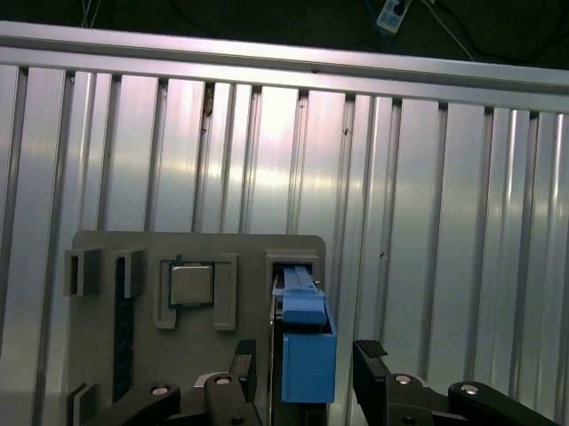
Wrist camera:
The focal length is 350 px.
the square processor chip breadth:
3 cm
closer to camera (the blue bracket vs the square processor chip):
the blue bracket
